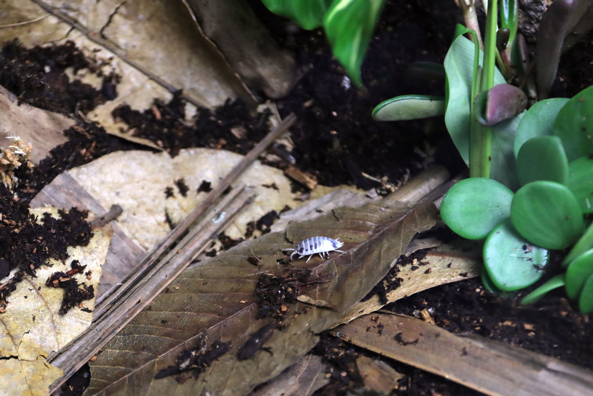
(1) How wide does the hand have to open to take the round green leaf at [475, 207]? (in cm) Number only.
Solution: 1.7
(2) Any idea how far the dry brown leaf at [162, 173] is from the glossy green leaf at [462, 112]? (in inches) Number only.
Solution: 3.5
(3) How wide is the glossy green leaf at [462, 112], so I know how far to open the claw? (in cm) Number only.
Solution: 1.9
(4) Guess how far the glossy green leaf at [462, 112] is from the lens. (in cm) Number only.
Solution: 12.6
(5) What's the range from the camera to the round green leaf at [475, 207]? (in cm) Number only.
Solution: 11.5
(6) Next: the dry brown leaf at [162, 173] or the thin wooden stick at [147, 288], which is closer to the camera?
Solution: thin wooden stick
